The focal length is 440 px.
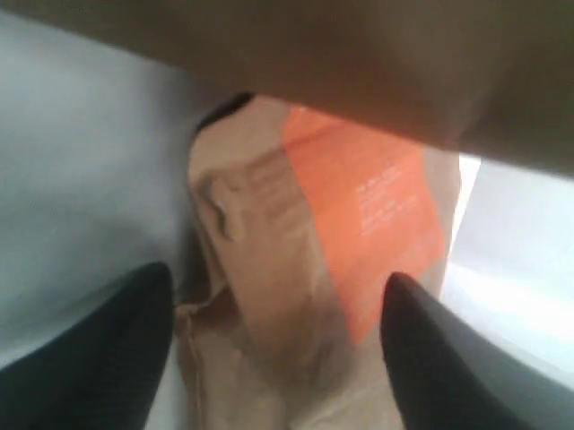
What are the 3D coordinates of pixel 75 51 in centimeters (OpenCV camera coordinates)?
(-3.8, -2.6, 8.0)

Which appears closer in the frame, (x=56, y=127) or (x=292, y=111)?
(x=56, y=127)

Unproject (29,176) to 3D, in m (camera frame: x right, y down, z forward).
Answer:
(-0.045, -0.003, 0.078)

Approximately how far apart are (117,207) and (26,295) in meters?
0.023

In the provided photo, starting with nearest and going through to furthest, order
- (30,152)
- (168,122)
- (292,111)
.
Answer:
(30,152), (168,122), (292,111)

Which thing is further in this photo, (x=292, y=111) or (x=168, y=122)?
(x=292, y=111)

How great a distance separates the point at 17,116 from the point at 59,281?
35mm

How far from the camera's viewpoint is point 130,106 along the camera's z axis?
8.9 centimetres

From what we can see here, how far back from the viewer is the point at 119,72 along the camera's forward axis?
86mm

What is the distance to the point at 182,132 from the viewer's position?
0.334ft

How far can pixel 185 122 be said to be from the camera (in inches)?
3.99

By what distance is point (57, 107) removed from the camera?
0.257ft

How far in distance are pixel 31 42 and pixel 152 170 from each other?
0.034 m

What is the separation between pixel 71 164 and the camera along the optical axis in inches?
3.26

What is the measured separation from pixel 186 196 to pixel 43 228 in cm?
3.4

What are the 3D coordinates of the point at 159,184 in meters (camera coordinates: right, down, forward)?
(-0.029, -0.003, 0.101)

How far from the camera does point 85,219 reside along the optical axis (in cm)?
9.1

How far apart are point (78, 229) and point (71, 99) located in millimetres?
27

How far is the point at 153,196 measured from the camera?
101 mm

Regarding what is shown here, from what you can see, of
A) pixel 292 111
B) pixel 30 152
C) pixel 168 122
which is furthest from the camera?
pixel 292 111

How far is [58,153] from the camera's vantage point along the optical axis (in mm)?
80

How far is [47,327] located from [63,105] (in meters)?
0.046
